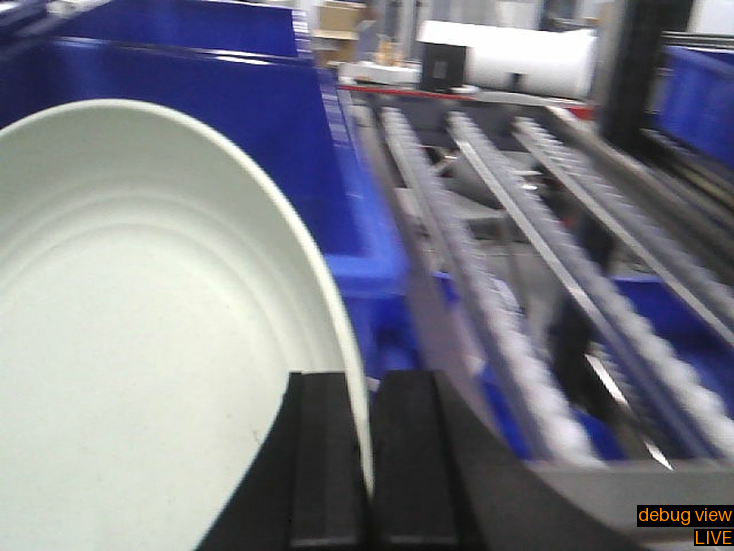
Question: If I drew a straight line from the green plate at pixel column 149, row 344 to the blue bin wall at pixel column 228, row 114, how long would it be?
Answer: Straight line: 57 cm.

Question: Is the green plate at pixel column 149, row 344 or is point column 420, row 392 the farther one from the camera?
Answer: The green plate at pixel column 149, row 344 is the farther one.

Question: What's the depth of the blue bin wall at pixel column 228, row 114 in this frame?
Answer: Somewhere near 70 cm.

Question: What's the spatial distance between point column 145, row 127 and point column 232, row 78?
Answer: The distance is about 55 cm.

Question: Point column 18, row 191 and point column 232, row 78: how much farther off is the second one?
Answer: Approximately 49 cm.

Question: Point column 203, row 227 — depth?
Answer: 18 cm from the camera.

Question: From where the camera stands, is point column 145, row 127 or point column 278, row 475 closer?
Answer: Point column 278, row 475 is nearer.

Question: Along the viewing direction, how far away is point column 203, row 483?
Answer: 17 cm or so.

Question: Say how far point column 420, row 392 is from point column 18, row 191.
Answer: 16 cm or so.

